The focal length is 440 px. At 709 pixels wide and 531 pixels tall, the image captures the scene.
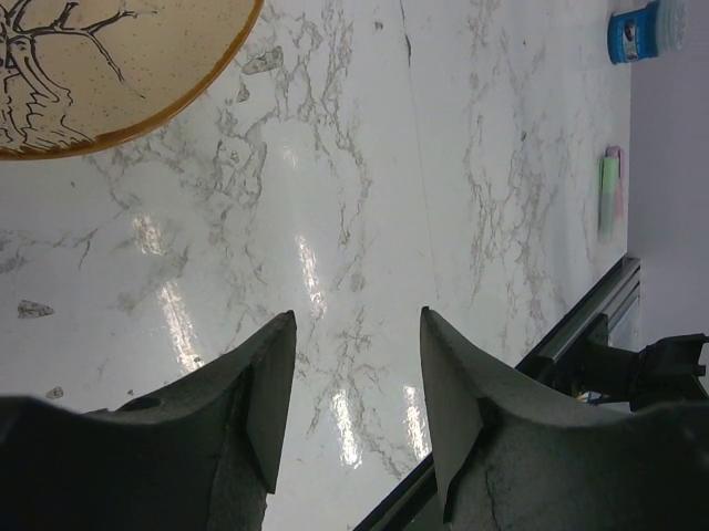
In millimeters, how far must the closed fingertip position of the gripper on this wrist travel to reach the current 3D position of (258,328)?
94

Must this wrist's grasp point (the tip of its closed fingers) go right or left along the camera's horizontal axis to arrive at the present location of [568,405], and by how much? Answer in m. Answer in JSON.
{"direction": "right", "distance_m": 0.036}

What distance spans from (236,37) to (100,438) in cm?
17.1

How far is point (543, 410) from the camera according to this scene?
0.220 feet

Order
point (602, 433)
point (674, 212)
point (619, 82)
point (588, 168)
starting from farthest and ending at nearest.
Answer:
1. point (674, 212)
2. point (619, 82)
3. point (588, 168)
4. point (602, 433)

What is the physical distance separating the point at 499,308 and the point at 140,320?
321 millimetres

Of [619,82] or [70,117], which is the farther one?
[619,82]

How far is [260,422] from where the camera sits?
3.80 inches

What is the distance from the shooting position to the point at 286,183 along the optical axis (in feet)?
0.752

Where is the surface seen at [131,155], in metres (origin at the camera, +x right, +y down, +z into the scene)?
(-0.093, -0.046, 0.175)

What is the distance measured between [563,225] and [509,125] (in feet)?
0.563

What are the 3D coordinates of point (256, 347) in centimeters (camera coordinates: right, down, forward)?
(-2.6, 2.0, 10.7)

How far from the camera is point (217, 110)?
19.9 centimetres

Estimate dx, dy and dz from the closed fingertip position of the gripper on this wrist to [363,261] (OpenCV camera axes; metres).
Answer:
(0.004, -0.022, 0.127)

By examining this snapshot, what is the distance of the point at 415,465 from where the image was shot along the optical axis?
343 millimetres

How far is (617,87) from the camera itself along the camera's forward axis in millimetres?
591

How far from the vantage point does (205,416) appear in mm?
65

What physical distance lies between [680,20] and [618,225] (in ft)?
0.870

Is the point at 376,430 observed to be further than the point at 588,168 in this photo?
No

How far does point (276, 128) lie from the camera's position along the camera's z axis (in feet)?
0.728

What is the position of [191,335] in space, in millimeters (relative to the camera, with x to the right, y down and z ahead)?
(-79, 32, 201)

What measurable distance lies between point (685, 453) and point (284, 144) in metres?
0.219

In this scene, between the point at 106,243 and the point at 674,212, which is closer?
the point at 106,243

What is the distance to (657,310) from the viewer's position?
0.780 m

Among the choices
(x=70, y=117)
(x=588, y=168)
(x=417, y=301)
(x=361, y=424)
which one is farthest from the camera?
(x=588, y=168)

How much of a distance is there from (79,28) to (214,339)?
0.135 metres

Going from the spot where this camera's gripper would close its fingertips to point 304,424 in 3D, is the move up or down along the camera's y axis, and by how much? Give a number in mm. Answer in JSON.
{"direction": "down", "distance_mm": 74}
